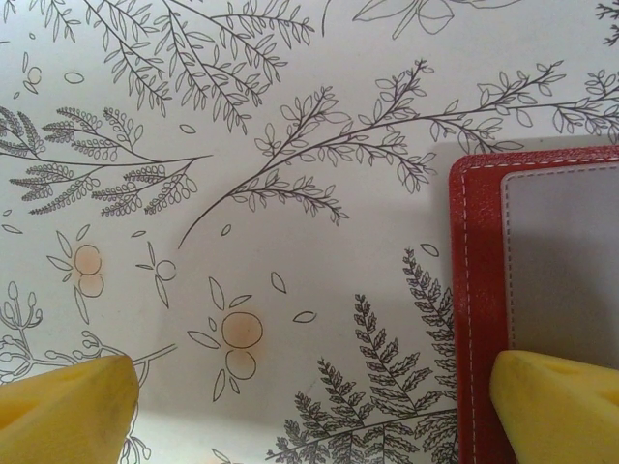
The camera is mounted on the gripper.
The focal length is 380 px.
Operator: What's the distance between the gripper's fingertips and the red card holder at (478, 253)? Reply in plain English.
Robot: Distance from the claw tips to the red card holder is estimated at 4.9 cm.
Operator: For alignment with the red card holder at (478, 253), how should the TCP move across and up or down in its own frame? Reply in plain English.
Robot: The in-plane displacement from the gripper axis to the red card holder at (478, 253) amounts to 3.9 cm to the right and 2.7 cm up.
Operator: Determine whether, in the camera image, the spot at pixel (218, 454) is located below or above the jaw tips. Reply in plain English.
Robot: In the camera image, the spot at pixel (218, 454) is below the jaw tips.
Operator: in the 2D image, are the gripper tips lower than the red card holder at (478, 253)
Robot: Yes.
